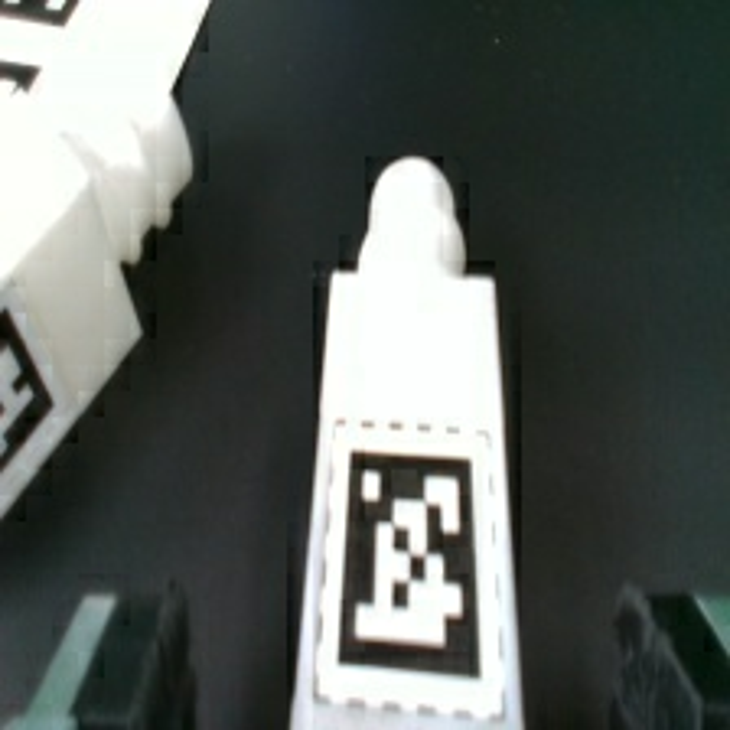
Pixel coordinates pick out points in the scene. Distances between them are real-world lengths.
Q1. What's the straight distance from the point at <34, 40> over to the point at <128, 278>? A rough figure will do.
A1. Roughly 9 cm in a straight line.

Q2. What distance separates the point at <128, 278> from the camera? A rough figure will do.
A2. It's roughly 14 cm from the lens.

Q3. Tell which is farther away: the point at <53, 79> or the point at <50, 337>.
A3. My answer is the point at <53, 79>.

